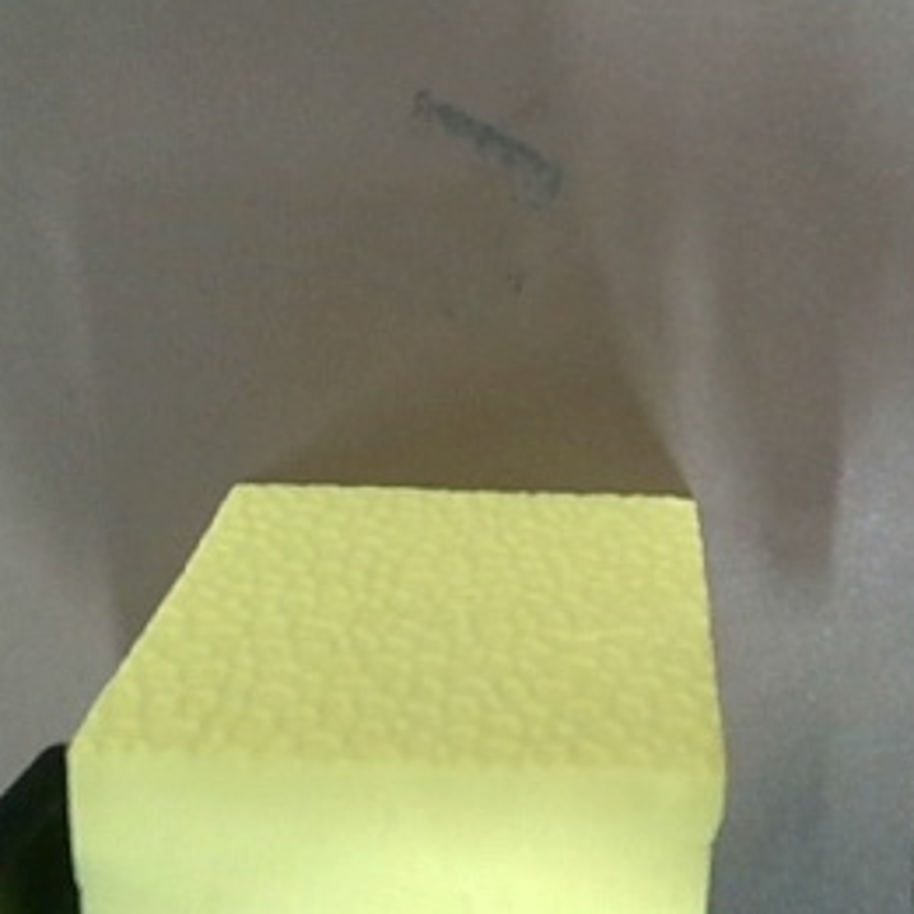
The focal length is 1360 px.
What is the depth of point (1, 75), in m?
0.161
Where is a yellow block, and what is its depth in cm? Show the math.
Location: (400, 758)
Edges: (75, 815), (716, 815)
Size in the image = 716 - 75 = 641 px
True size: about 5.7 cm
Distance from the camera = focal length * true size / size in the image = 1360 * 5.7 / 641 = 12.1 cm
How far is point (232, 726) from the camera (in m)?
0.123
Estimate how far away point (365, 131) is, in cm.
16.3
